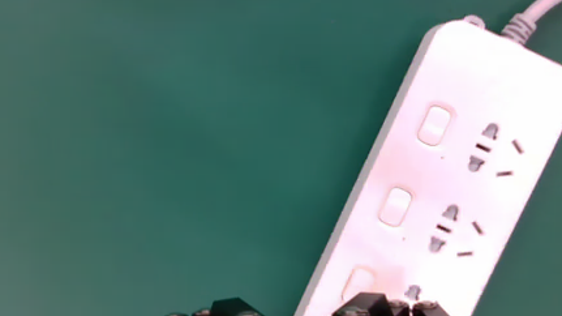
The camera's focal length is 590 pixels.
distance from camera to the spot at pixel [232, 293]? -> The spot at pixel [232, 293] is at a depth of 30.4 centimetres.
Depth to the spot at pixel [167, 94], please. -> Measured from the camera, the spot at pixel [167, 94] is 29.4 centimetres away.
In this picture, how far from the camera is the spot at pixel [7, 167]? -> The camera is separated from the spot at pixel [7, 167] by 29.9 centimetres.
